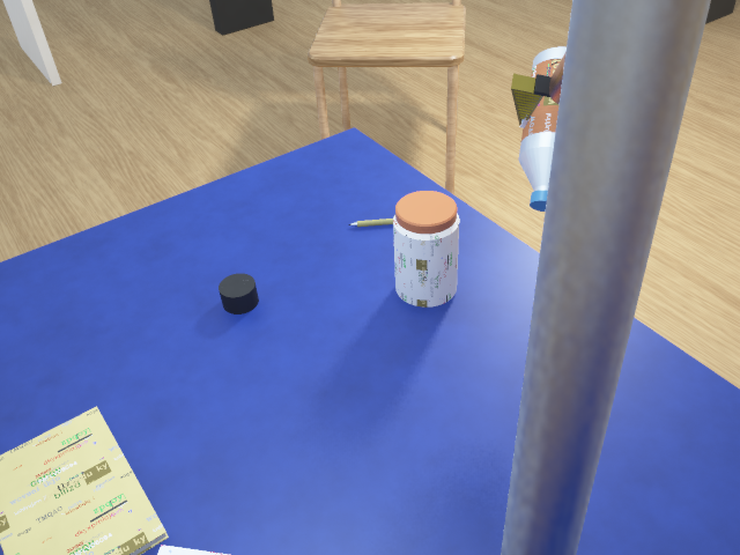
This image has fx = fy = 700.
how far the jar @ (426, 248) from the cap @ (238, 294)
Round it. 25 cm
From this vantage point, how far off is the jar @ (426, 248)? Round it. 85 cm
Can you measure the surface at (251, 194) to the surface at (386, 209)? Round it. 23 cm
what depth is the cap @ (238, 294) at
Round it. 92 cm
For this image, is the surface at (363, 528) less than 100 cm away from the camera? Yes
